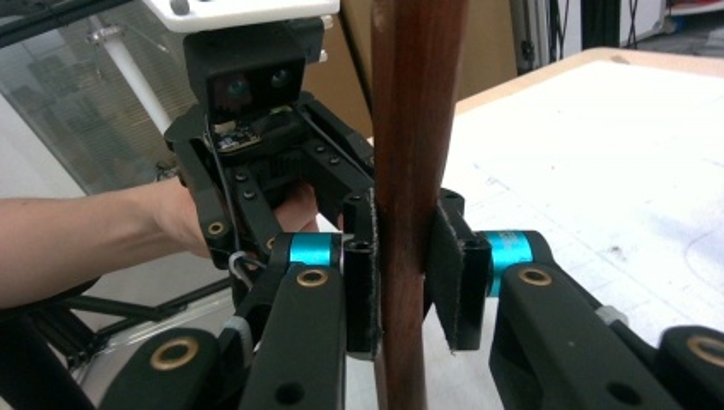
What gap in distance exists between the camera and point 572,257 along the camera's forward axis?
0.805ft

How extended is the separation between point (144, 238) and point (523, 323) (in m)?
0.305

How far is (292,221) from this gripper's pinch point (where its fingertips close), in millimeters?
109

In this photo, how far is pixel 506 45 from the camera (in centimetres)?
182.9

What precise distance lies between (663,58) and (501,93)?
0.203 meters

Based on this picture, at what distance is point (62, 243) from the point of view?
292 mm

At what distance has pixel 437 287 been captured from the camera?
91 millimetres

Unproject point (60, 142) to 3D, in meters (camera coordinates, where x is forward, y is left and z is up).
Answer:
(2.361, 1.938, 0.395)

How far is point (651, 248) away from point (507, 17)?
6.116 feet

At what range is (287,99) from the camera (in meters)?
0.176

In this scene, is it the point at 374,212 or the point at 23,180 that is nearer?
the point at 374,212

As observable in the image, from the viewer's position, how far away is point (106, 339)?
143.1cm

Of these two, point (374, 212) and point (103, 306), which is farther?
point (103, 306)

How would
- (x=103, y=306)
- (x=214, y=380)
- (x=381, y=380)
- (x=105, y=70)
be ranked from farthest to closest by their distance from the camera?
(x=105, y=70) > (x=103, y=306) > (x=381, y=380) > (x=214, y=380)

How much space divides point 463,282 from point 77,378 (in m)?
1.683

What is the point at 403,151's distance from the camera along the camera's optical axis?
0.261ft

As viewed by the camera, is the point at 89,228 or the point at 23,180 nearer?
the point at 89,228

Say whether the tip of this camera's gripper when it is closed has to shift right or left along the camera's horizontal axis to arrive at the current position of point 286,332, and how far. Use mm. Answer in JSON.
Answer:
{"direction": "left", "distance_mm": 20}

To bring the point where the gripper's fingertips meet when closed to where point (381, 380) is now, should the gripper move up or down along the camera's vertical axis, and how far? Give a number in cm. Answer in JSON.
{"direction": "down", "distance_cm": 5.5}

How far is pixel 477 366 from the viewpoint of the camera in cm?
20.5

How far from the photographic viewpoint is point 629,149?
0.321 metres

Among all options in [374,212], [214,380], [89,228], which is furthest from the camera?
[89,228]

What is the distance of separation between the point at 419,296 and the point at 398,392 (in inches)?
1.54

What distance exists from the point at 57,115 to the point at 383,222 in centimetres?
295.9

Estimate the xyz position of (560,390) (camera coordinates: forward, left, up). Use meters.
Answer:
(0.047, -0.025, -0.024)

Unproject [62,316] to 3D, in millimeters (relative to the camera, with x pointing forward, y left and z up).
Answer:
(1307, 1066, -400)

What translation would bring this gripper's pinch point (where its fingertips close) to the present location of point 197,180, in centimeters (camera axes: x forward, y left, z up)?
(3.6, 7.5, 1.6)
